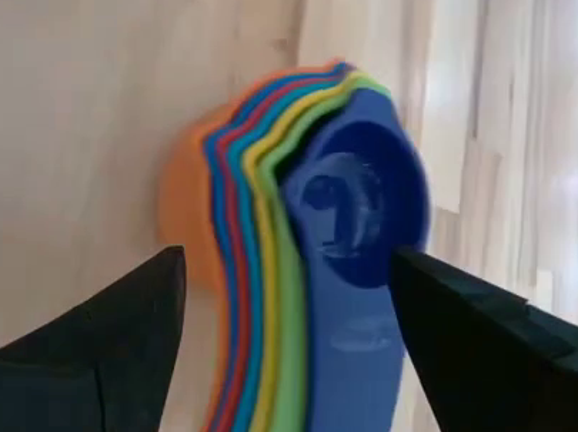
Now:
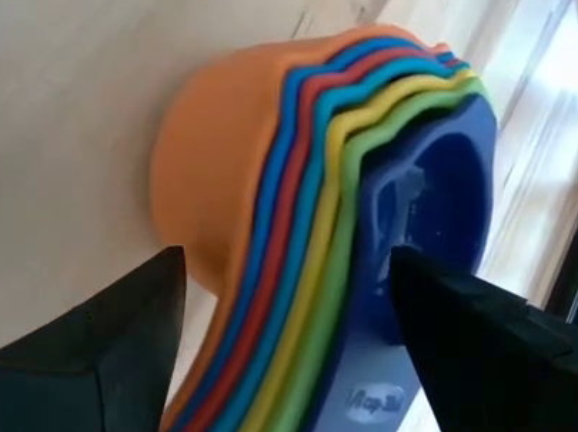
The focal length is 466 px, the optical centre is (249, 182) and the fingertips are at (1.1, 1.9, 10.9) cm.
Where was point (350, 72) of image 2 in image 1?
[248, 119]
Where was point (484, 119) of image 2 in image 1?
[376, 102]
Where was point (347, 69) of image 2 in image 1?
[247, 118]
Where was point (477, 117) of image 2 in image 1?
[368, 104]
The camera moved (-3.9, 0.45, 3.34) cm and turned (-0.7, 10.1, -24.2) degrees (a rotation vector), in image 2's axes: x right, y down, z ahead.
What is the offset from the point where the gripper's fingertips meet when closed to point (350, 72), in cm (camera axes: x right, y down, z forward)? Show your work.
Same point in image 1: (248, 119)
Lens distortion: small
With the camera's turn undone = (248, 119) rotated by (0.7, -10.1, 24.2) degrees = (195, 101)
Parallax in x = 195 - 350 = -155 px
Pixels from centre = 195 - 249 = -54 px
Depth = (focal length · move right - pixels from centre · move ahead) / parallax = (466 · (-3.9) - (-54) · 3.34) / (-155) = (-1817.4 - (-180.36)) / (-155) = -1637.04 / (-155) = 10.6 cm
Right of the camera = (x - centre x) · depth / focal length = (350 - 249) · 10.6 / 466 = 2.3 cm
Down from the camera = (y - centre y) · depth / focal length = (72 - 182) · 10.6 / 466 = -2.5 cm
From the fingertips = (right, down, depth) - fingertips = (2.3, -2.5, 10.6) - (1.1, 1.9, 10.9) = (1.2, -4.4, -0.3) cm
Would closing now pinch that exact spot? no
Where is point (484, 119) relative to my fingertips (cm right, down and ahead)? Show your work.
Same point in image 1: (376, 102)
Lens distortion: small
With the camera's turn undone = (376, 102) rotated by (0.7, -10.1, 24.2) degrees = (315, 140)
Parallax in x = 315 - 484 = -169 px
Pixels from centre = 315 - 249 = 66 px
Depth = (focal length · move right - pixels from centre · move ahead) / parallax = (466 · (-3.9) - 66 · 3.34) / (-169) = (-1817.4 - 220.44) / (-169) = -2037.84 / (-169) = 12.1 cm
Right of the camera = (x - centre x) · depth / focal length = (484 - 249) · 12.1 / 466 = 6.1 cm
Down from the camera = (y - centre y) · depth / focal length = (119 - 182) · 12.1 / 466 = -1.6 cm
From the fingertips = (right, down, depth) - fingertips = (6.1, -1.6, 12.1) - (1.1, 1.9, 10.9) = (5.0, -3.5, 1.2) cm
Would closing now pinch that exact spot? no
